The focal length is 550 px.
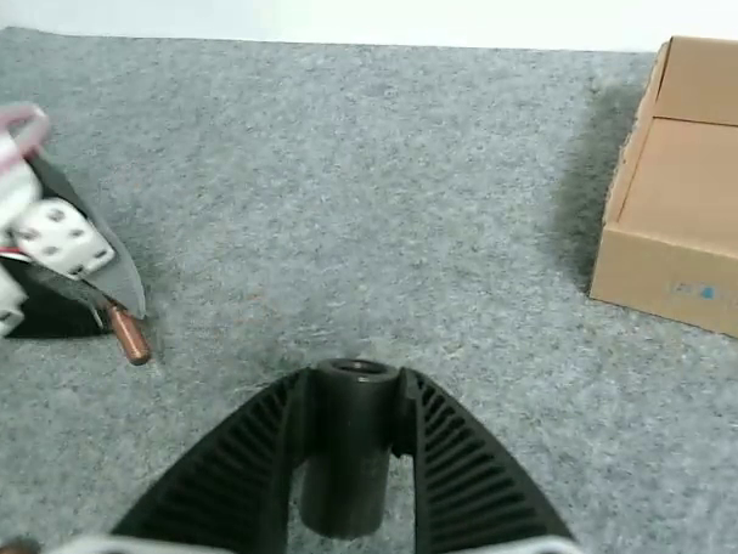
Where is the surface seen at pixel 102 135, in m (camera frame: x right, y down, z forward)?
(-0.212, -0.113, 0.446)

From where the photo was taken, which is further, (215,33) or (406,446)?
(215,33)

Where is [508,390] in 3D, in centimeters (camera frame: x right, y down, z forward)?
(6.2, 5.0, 23.9)

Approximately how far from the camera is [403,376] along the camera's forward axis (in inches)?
4.97

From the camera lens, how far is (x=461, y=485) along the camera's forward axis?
90 mm

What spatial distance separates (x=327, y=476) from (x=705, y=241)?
23.9 cm

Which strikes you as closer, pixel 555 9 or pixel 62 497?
pixel 62 497

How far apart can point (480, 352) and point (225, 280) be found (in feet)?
0.49

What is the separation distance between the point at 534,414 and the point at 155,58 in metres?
0.47

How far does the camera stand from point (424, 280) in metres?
0.29

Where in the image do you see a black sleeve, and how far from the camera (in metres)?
(345, 469), 0.119 metres

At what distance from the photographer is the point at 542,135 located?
0.35 metres

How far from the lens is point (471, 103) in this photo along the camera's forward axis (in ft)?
1.25

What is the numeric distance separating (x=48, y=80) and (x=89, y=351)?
0.36m

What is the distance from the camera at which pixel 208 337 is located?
0.29 metres

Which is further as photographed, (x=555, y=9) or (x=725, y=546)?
(x=555, y=9)

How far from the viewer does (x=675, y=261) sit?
0.718 feet

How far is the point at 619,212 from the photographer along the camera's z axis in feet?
0.92
